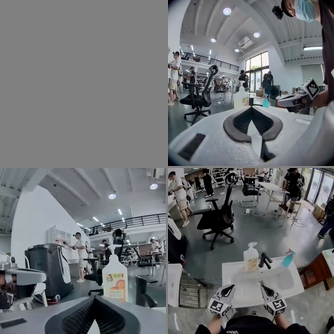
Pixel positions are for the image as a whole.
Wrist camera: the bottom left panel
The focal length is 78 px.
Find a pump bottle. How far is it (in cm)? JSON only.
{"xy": [115, 278], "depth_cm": 28.8}
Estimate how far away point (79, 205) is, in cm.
649.5
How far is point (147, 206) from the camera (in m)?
4.839
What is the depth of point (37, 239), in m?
2.116
